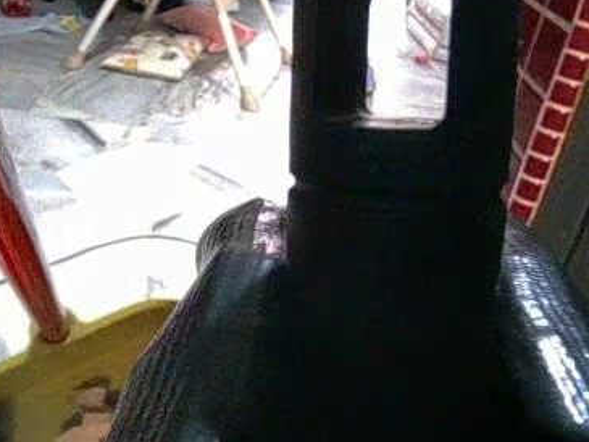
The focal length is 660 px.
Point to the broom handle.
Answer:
(389, 116)

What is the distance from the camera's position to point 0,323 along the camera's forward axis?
3.811ft

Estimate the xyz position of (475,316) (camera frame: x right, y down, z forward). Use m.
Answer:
(0.017, 0.009, 0.062)

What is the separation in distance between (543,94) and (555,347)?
1.350 feet

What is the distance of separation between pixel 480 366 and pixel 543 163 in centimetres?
41.2

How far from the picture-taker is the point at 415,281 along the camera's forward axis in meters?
0.060

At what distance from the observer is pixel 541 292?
2.68 inches

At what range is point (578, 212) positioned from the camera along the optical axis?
0.452 m

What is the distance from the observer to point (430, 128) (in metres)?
0.060

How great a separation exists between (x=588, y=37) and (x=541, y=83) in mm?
48

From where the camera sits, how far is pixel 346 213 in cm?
6.1

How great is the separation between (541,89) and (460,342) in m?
0.417

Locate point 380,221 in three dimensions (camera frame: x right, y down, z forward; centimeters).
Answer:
(0.8, 0.0, 6.0)

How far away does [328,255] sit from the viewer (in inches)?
2.46

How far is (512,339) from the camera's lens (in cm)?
6.5
